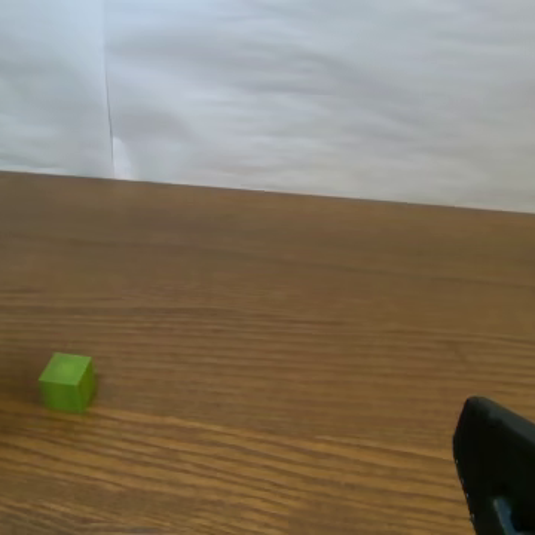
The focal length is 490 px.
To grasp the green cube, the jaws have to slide left.
